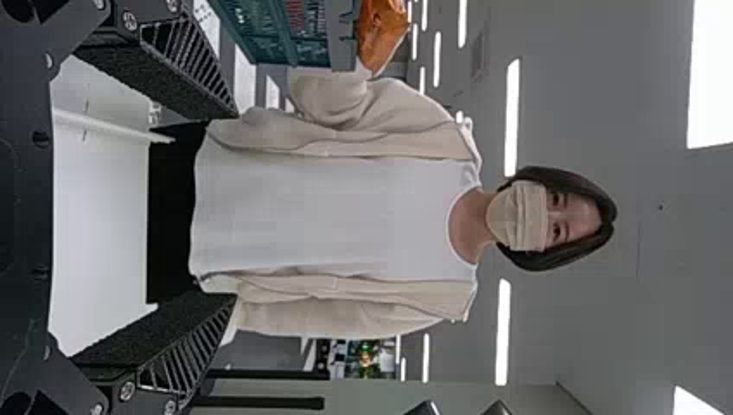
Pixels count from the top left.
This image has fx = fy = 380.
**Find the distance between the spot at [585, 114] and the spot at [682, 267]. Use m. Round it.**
Looks like 1.3 m.

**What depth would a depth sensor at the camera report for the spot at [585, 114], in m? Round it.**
I'd say 2.8 m.

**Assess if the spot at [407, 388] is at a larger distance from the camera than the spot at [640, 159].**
Yes

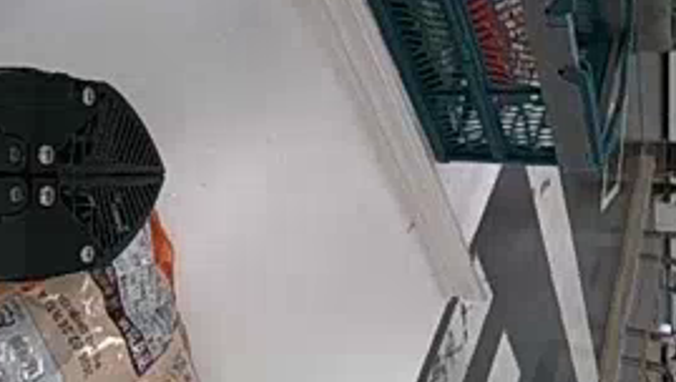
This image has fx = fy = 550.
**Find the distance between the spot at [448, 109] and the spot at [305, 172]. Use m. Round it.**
Looks like 0.2 m.

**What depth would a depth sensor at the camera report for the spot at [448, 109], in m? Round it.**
I'd say 0.5 m.

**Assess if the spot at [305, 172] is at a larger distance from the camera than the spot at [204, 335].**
Yes

